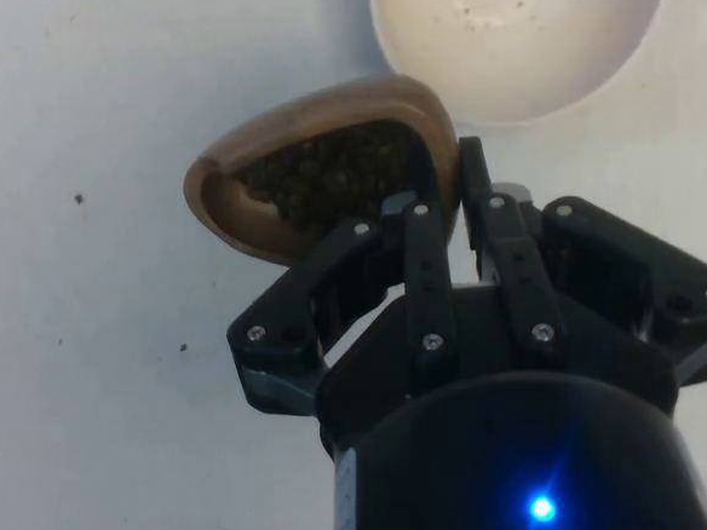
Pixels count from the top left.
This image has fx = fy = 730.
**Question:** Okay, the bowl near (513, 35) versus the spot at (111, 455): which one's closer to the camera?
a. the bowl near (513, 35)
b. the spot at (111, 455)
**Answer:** a

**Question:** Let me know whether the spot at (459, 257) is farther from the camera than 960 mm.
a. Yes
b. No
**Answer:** b

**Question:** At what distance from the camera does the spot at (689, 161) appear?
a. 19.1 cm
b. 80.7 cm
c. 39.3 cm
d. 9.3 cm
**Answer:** c

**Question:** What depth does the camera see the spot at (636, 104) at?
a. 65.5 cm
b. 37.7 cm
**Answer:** b

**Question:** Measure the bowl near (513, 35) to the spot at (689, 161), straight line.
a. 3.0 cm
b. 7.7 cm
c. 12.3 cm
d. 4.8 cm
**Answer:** c

